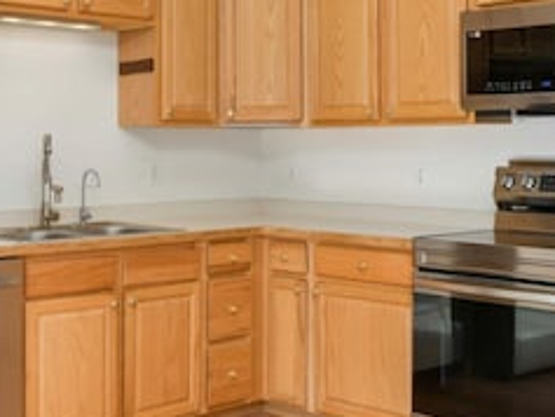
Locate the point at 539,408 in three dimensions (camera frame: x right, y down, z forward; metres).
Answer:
(0.89, 0.68, 3.46)

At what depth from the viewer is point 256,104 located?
182 inches

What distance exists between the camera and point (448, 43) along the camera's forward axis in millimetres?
4090

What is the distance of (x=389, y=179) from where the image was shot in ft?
15.5

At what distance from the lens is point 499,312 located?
3.56 m

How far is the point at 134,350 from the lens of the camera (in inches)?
155

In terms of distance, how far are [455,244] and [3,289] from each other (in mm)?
1653

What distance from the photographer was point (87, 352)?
3772mm

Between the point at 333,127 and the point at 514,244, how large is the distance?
4.41 ft

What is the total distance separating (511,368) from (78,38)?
2.37 meters

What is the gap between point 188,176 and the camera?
16.2ft

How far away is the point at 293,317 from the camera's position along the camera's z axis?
171 inches

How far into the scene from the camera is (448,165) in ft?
14.7

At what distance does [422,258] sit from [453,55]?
88cm

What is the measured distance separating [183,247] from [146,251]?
8.2 inches

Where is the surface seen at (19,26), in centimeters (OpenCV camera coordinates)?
(-113, -79, 418)

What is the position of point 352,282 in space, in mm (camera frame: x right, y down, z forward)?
(305, 301, 4105)

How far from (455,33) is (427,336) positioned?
1243 millimetres
